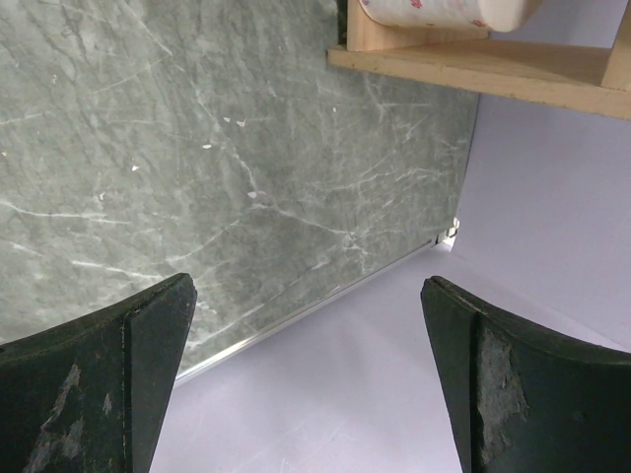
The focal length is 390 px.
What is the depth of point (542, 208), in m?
0.594
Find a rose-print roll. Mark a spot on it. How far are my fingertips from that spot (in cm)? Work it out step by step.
Where the fingertips would meet: at (314, 277), depth ≈ 14.9 cm
Rose-print roll: at (476, 17), depth ≈ 25.6 cm
Ahead = object depth − fingertip depth = 25.6 − 14.9 = 10.7 cm
Right of the fingertips ≈ 10.6 cm
Down from the fingertips ≈ -16.1 cm
Distance = √(ahead² + right² + down²) = √(10.7² + 10.6² + (-16.1)²) = 22.0 cm
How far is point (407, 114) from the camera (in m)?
0.514
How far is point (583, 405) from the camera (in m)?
0.062
